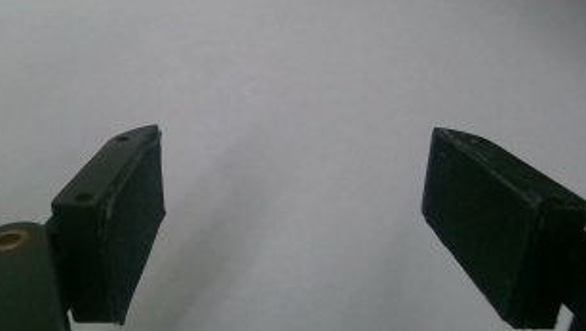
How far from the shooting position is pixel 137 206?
8.5cm

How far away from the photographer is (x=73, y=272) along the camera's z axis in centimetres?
6.9

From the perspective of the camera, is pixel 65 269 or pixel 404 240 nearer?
pixel 65 269

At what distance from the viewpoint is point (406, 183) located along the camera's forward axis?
193mm

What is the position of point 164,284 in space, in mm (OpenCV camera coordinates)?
(-45, 41, 142)

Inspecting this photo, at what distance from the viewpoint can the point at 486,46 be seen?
25.6 centimetres

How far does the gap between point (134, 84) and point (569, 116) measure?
0.781ft

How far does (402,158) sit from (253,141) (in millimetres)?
71

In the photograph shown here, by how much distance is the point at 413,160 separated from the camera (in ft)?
0.658

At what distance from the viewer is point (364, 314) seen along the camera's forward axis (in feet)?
0.526

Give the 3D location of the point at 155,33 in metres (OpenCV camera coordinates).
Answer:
(-0.065, -0.062, 0.185)

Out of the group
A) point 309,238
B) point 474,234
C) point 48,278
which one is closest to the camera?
point 48,278

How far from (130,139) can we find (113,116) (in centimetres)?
7.9

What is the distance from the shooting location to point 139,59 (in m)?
0.176

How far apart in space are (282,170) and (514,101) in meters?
0.148

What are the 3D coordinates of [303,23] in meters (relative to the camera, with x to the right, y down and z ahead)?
(0.005, -0.075, 0.218)

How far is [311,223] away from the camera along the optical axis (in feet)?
0.556

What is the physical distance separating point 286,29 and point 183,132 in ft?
0.271

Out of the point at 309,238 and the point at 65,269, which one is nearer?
the point at 65,269

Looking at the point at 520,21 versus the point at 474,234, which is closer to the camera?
the point at 474,234

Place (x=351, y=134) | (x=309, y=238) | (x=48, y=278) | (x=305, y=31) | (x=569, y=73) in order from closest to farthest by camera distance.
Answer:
(x=48, y=278) → (x=309, y=238) → (x=351, y=134) → (x=305, y=31) → (x=569, y=73)

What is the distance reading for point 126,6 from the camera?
18.7 cm
